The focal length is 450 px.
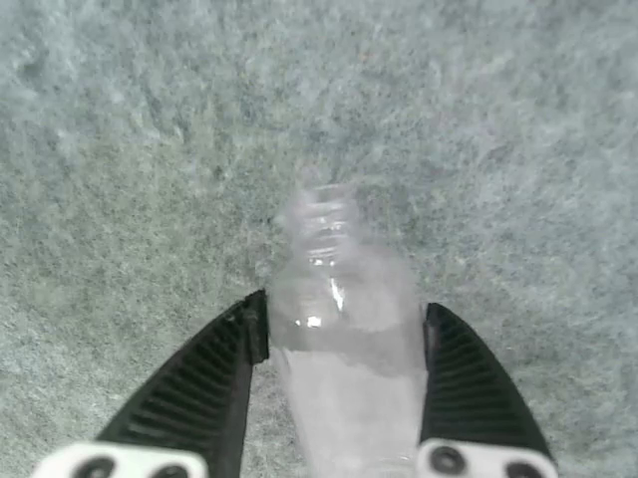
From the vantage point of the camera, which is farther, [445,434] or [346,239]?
[346,239]

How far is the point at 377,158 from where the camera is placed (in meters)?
0.13

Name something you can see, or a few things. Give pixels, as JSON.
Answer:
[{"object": "clear bottle", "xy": [344, 369]}]

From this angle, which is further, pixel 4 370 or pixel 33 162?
pixel 4 370

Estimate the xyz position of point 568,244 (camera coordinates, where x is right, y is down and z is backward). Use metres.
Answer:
(0.071, 0.001, -0.133)

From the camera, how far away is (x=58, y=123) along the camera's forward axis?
5.79 inches

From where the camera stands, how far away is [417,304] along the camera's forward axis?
0.14m

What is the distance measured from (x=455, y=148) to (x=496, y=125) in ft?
0.04

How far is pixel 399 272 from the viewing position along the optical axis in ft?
0.46

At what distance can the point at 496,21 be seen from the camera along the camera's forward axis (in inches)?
4.49

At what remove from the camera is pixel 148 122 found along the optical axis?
0.14 meters

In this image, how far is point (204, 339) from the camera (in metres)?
0.11

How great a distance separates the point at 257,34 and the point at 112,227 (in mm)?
85

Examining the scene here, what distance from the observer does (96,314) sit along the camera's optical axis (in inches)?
6.98

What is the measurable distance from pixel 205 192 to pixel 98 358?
0.09m

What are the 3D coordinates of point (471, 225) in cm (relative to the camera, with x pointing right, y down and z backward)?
(4.3, -0.4, -13.6)

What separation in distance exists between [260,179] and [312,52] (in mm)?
41

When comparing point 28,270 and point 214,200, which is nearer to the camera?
point 214,200
